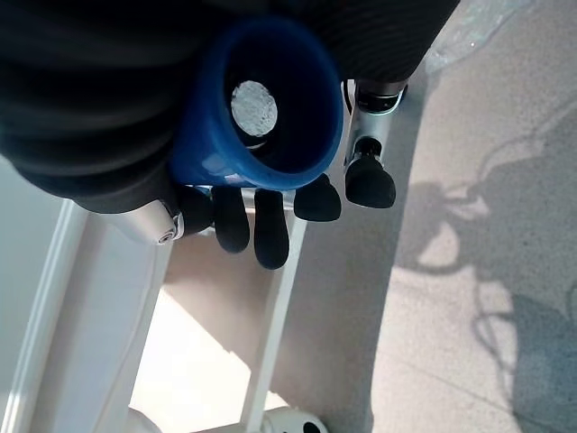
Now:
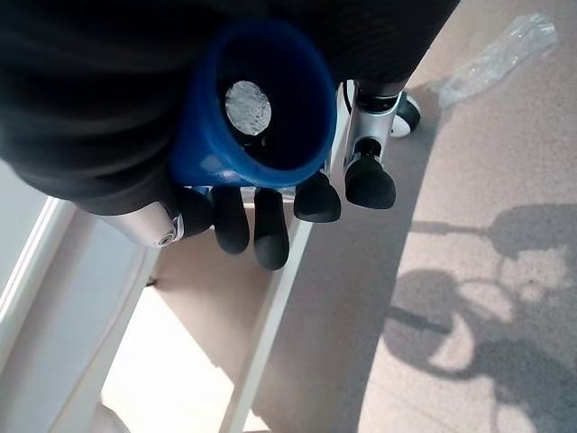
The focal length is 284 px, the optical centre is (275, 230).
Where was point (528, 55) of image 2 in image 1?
[512, 13]
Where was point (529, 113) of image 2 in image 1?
[516, 74]
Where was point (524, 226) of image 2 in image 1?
[516, 191]
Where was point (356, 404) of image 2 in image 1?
[367, 373]
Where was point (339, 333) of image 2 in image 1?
[345, 309]
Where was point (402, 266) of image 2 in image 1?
[401, 240]
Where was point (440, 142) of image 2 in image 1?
[429, 111]
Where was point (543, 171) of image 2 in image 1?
[532, 134]
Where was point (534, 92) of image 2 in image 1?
[520, 52]
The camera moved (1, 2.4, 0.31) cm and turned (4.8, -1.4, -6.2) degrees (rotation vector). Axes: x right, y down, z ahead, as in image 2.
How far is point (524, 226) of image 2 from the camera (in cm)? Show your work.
Same point in image 1: (516, 191)
Lens distortion: small
Corrected for the turn = (516, 191) rotated by (-4.8, 1.4, 6.2) degrees = (529, 241)
Shift in y = 241 - 226 = 15 px
Pixels from centre = 241 - 230 = 11 px
Depth = (focal length · move down - pixels from centre · move ahead) / shift = (284 · 2.4 - 11 · 0.31) / 15 = (681.6 - 3.41) / 15 = 678.19 / 15 = 45.2 cm
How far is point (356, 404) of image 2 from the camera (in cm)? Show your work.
Same point in image 1: (367, 373)
Lens distortion: small
Corrected for the turn = (367, 373) rotated by (-4.8, 1.4, 6.2) degrees = (361, 416)
Shift in y = 416 - 404 = 12 px
Pixels from centre = 416 - 230 = 186 px
Depth = (focal length · move down - pixels from centre · move ahead) / shift = (284 · 2.4 - 186 · 0.31) / 12 = (681.6 - 57.66) / 12 = 623.94 / 12 = 52.0 cm
